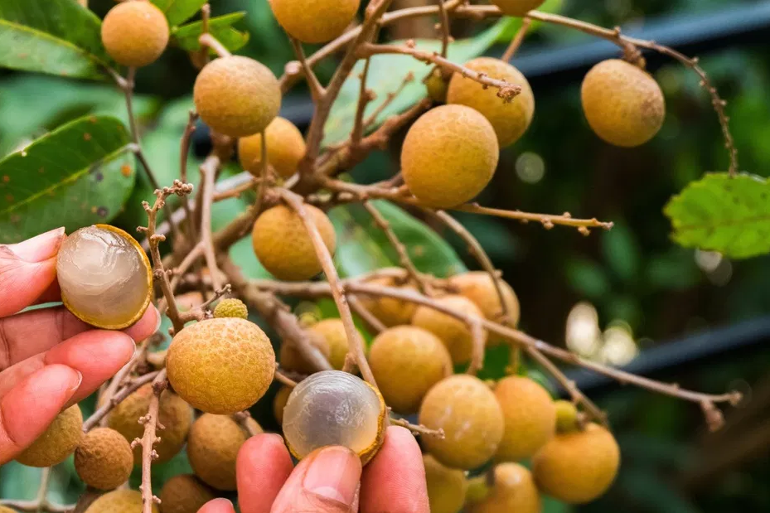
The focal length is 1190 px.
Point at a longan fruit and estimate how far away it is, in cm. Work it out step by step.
Location: (220, 365)
Opposite edges: (166, 365), (275, 363)
Size in pixels = √((275 − 166)² + (365 − 363)²) = 109 px
Real size ≈ 2.3 cm
Distance from the camera = focal length × real size / size in pixels = 1190 × 2.3 / 109 = 25.1 cm
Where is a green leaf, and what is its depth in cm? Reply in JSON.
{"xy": [48, 184], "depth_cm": 34.2}
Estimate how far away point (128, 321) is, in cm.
27.7
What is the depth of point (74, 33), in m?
0.35
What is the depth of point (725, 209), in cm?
33.9
